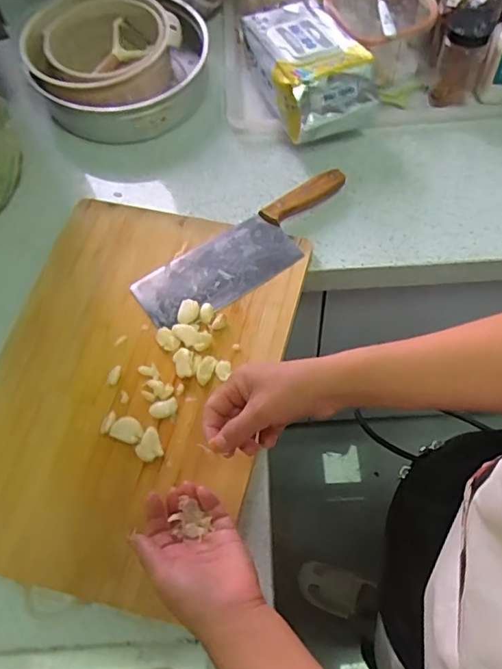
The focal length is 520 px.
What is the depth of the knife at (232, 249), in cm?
64.5
